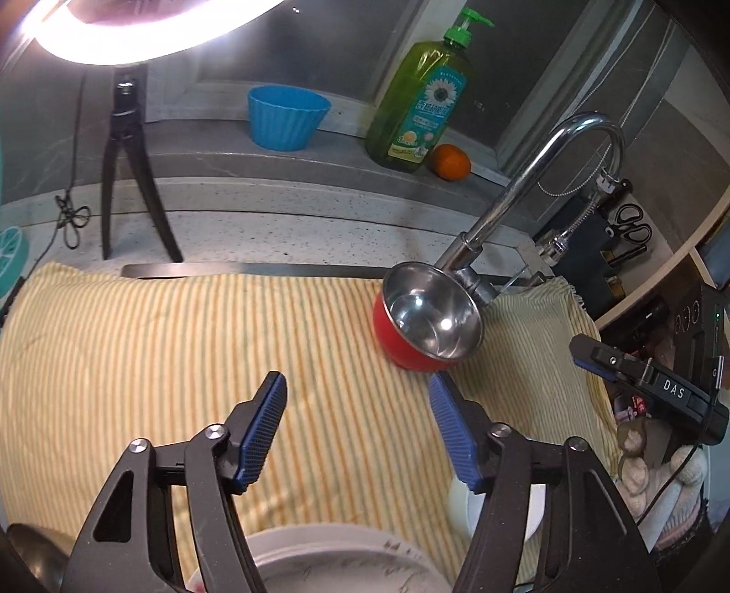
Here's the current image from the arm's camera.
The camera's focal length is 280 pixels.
<question>Relative to the green soap bottle @ 420,100, how far back does the orange @ 451,162 sit?
Options: 8 centimetres | 12 centimetres | 5 centimetres | 3 centimetres</question>
<answer>12 centimetres</answer>
<question>Relative to the striped yellow cloth @ 183,346, how far back does the blue cup @ 288,116 sit?
Options: 2 centimetres | 7 centimetres | 3 centimetres</question>
<answer>7 centimetres</answer>
<question>Relative to point 167,155, how far back does point 543,254 sit?
Options: 13 centimetres | 9 centimetres</question>
<answer>13 centimetres</answer>
<question>Relative to point 418,528, how far back does point 368,320 sit?
Options: 17 centimetres | 11 centimetres</question>
<answer>11 centimetres</answer>
<question>Relative to point 428,318, how far back does point 453,126 sit?
Options: 19 centimetres | 30 centimetres | 46 centimetres | 71 centimetres</question>
<answer>19 centimetres</answer>
<question>Say the depth of the curved tap @ 520,187.
Options: 6 centimetres | 24 centimetres | 49 centimetres | 12 centimetres</question>
<answer>24 centimetres</answer>
<question>Is point 422,480 nearer than 29 centimetres to the camera or not?
Options: No | Yes</question>
<answer>Yes</answer>
